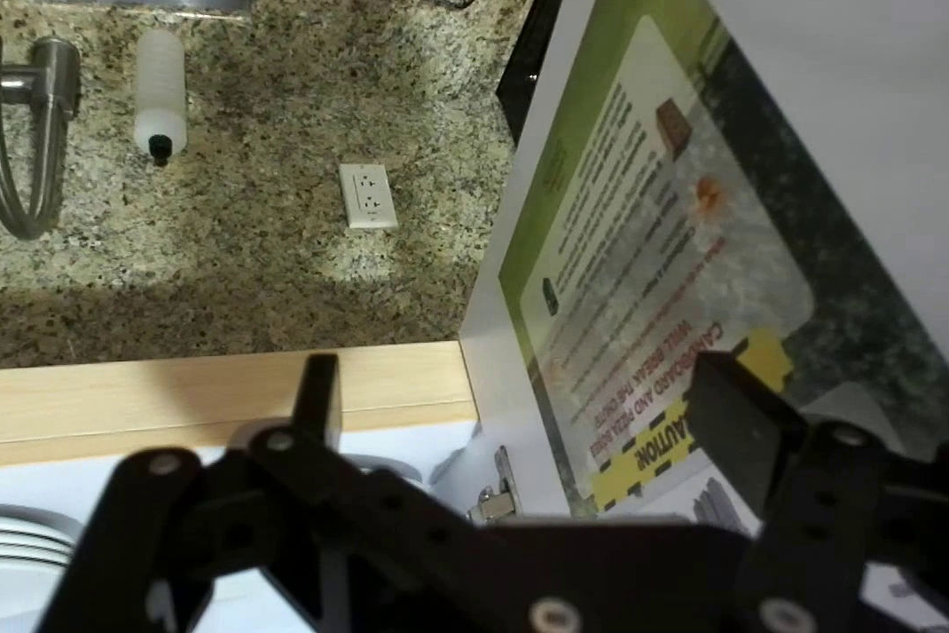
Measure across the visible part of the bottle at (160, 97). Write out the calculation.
True size ≈ 5.7 cm
Opposite edges: (136, 97), (184, 97)
Size in pixels = 184 − 136 = 48 px
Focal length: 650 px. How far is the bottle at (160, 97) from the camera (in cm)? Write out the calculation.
Depth = focal length × true size / size in pixels = 650 × 5.7 / 48 = 77.2 cm
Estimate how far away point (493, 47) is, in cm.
98.4
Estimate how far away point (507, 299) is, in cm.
38.7
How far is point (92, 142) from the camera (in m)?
0.84
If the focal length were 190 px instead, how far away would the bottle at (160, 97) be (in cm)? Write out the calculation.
Depth = focal length × true size / size in pixels = 190 × 5.7 / 48 = 22.6 cm
